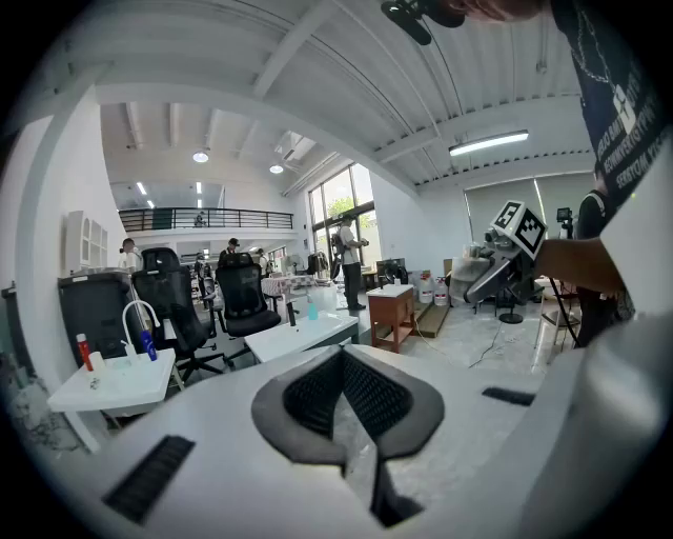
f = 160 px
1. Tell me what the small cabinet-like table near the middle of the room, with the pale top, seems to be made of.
Its reddish-brown body seems to be made of wood.
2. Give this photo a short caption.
Gripper's-eye view of a busy workshop
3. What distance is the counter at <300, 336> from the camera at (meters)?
Approx. 0.97 metres.
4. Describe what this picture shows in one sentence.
A fisheye view past a gripper's dark, textured jaws shows a bright, high-ceilinged workspace with tables, black office chairs, several people and an upper level with a railing.
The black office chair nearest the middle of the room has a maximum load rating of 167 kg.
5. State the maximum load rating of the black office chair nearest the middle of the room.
The chair's maximum load rating is 167 kg.
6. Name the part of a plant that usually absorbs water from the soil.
The roots usually absorb water from the soil.
